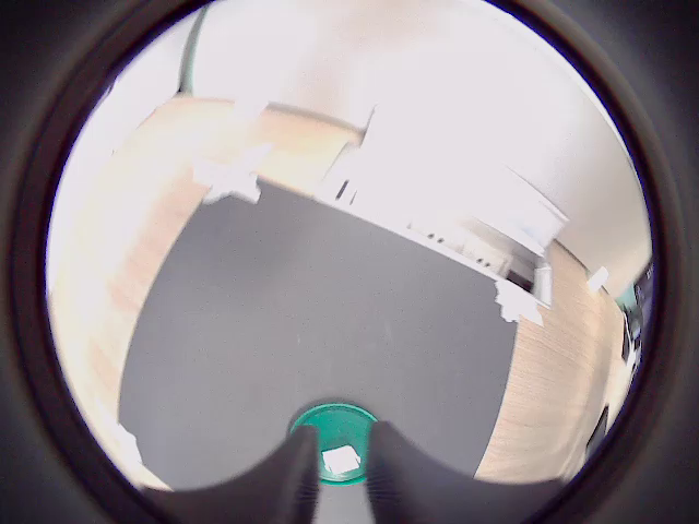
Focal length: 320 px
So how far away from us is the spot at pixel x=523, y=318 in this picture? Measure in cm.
It's about 32.0 cm away.
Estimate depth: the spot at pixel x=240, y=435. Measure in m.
0.210 m, roughly.
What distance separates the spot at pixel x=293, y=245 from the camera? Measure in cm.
The depth is 30.0 cm.
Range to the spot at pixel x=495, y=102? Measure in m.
It's roughly 0.251 m from the lens.
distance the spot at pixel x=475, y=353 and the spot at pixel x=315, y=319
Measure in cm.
approx 16.7 cm
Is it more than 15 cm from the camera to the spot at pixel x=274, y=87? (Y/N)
Y
